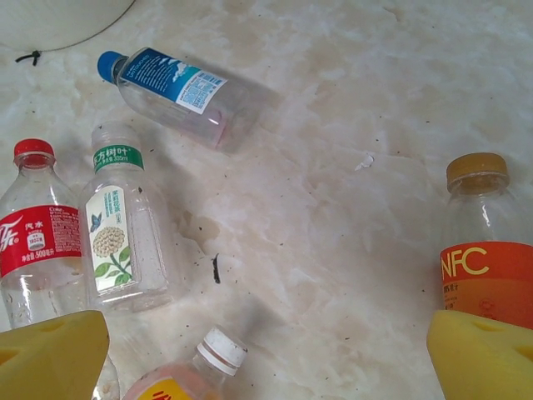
If this photo were flipped vertically, top to bottom, would the pink bottle located at x=196, y=379 be on the right or left side of the red-labelled bottle located at x=475, y=220?
left
If someone pokes the right side of the red-labelled bottle located at x=475, y=220 from the camera's perspective, does it slide closer or farther with respect to the pink bottle located at x=196, y=379?
closer
From the camera's view, to which side is the blue-capped bottle located at x=191, y=100 displaced from the gripper, left or right?
left
